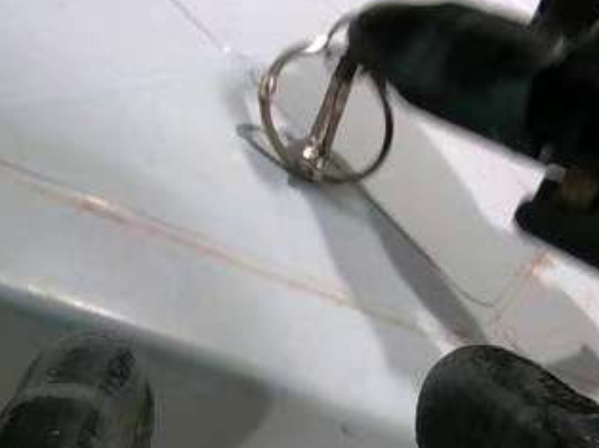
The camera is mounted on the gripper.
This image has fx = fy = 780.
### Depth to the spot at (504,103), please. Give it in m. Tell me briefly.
The spot at (504,103) sits 0.167 metres from the camera.

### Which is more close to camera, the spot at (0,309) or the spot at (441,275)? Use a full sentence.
Comparing the spot at (0,309) with the spot at (441,275), the nearer to the camera is the spot at (0,309).

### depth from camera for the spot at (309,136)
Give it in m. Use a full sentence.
In camera coordinates, the spot at (309,136) has a depth of 0.227 metres.

